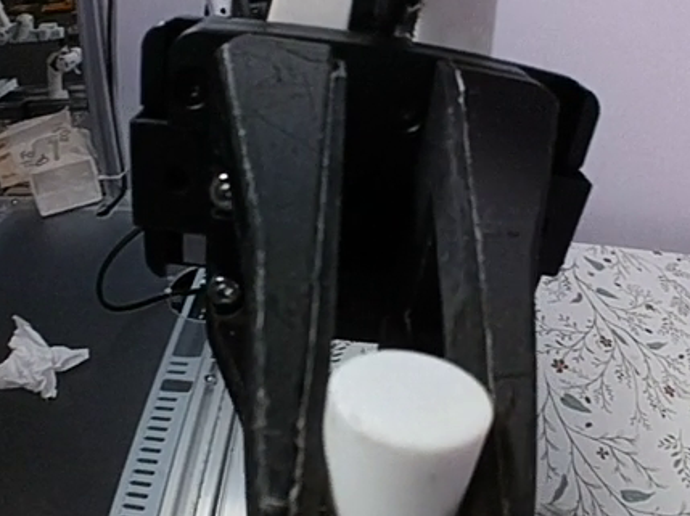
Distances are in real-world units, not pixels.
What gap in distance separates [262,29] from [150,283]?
54.0 cm

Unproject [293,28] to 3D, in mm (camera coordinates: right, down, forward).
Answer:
(-10, -45, 102)

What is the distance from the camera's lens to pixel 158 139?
4.00 inches

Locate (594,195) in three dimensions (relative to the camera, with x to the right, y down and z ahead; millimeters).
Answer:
(357, -93, 730)

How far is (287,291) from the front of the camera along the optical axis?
57mm

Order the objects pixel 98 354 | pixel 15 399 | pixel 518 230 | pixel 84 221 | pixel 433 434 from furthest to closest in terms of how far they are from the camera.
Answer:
pixel 84 221
pixel 98 354
pixel 15 399
pixel 518 230
pixel 433 434

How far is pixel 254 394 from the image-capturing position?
0.168ft

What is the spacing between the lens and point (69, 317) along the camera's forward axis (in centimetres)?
53.7

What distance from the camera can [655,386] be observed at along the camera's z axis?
49.3cm

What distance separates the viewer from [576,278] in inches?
25.00

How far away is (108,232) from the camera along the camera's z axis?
669 mm

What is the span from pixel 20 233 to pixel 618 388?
2.480 ft

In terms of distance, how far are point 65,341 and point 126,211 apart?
9.87 inches

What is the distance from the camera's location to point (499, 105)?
0.082 m

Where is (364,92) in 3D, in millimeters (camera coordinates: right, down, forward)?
(3, -29, 94)

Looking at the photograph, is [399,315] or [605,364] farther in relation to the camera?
[605,364]

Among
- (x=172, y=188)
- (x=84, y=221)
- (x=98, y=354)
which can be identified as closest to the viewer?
(x=172, y=188)

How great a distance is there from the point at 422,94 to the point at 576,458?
0.430 m

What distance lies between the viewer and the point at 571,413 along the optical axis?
46.5 cm

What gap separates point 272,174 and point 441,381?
0.032 metres

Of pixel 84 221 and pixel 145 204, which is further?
pixel 84 221

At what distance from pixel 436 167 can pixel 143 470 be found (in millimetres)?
407

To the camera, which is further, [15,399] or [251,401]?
[15,399]
